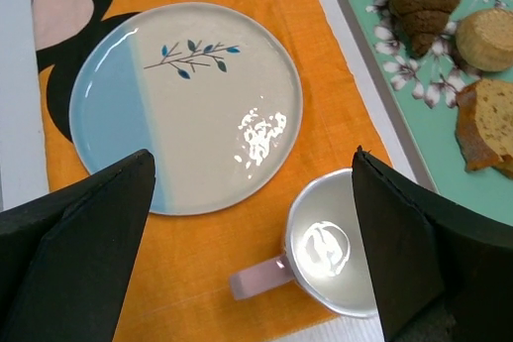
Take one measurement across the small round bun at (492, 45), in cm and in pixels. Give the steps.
Physical size ≈ 6.1 cm
Edges: (492, 8), (492, 71)
Apparent size = 71 - 8 = 63 px
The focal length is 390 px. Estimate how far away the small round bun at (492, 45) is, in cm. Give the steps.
Distance from the camera = focal length × physical size / apparent size = 390 × 6.1 / 63 = 37.8 cm
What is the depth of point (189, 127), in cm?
34.7
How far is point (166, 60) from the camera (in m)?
0.371
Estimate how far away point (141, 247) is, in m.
0.310
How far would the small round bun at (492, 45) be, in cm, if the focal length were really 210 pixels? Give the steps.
Distance from the camera = focal length × physical size / apparent size = 210 × 6.1 / 63 = 20.3 cm
